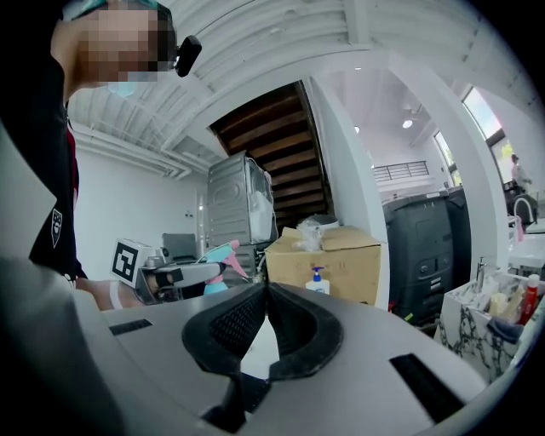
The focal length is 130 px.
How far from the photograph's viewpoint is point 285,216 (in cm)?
257.0

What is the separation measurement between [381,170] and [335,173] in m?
5.302

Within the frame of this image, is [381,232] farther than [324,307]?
Yes

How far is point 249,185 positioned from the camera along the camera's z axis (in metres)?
1.060

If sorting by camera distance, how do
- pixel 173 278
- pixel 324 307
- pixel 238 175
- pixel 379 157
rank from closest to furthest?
1. pixel 324 307
2. pixel 173 278
3. pixel 238 175
4. pixel 379 157

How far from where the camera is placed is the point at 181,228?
7.132 feet

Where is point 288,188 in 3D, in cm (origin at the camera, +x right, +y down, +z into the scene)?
(28.3, -50.9, 221.9)

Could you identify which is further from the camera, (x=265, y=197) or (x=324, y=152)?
(x=324, y=152)

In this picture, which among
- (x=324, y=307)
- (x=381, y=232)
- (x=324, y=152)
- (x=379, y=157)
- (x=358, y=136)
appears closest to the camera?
(x=324, y=307)

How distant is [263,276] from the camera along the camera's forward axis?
0.644 meters

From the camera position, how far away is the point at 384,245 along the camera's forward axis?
57.0 centimetres

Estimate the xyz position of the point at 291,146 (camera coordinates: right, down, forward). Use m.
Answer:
(0.264, -0.969, 1.599)

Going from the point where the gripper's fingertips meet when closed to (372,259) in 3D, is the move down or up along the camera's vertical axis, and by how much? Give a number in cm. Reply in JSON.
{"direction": "down", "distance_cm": 11.4}

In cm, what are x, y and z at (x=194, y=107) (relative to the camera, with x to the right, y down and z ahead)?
(-90.3, -127.9, 108.5)

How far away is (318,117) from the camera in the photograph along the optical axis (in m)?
1.404

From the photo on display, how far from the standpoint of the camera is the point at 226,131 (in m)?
1.506

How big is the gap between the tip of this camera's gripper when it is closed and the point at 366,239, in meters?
0.590

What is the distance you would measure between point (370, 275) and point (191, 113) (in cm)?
204.1

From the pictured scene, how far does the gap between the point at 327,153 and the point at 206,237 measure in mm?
2794

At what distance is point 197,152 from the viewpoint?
1.950m

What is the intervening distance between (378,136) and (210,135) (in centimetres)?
651.5

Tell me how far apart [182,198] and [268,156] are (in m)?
1.883

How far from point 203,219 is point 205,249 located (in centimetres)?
65.2

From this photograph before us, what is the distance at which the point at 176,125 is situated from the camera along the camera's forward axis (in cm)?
125.5

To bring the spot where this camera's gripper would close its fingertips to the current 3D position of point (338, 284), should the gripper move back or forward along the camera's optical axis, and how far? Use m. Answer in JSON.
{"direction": "forward", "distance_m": 0.367}

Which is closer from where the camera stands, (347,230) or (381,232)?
(381,232)

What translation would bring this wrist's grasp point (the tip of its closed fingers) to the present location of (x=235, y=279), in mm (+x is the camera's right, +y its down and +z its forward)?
(-300, 469, 887)
